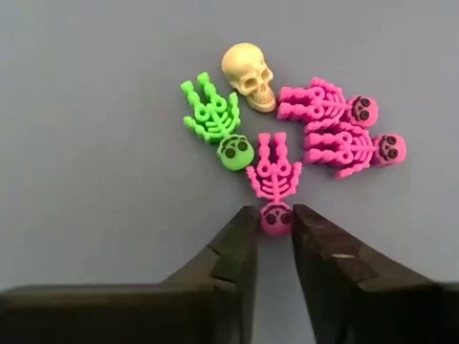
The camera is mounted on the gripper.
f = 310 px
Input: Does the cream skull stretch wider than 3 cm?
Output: no
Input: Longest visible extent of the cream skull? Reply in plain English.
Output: 2.5 cm.
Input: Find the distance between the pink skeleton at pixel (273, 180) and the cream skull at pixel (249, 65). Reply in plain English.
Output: Best guess: 4.0 cm.
